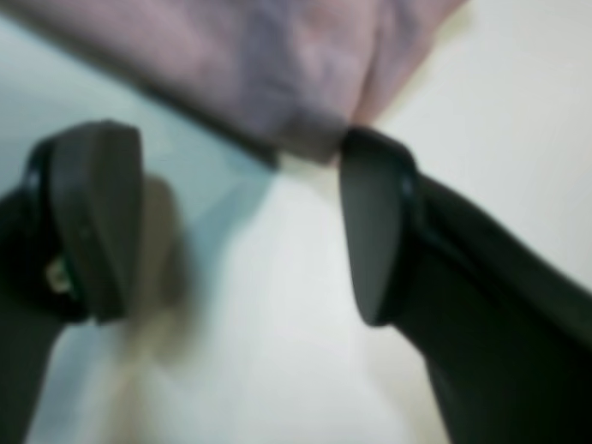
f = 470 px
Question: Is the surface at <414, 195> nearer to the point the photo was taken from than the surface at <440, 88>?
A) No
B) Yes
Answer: B

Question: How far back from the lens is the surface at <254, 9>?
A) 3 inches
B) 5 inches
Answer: B

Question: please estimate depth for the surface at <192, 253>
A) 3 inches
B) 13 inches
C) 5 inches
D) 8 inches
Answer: C

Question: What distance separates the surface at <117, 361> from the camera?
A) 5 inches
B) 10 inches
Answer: A

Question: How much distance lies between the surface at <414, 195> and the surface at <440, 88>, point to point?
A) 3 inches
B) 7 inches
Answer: A

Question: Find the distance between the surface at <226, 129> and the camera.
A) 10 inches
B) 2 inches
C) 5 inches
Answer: C

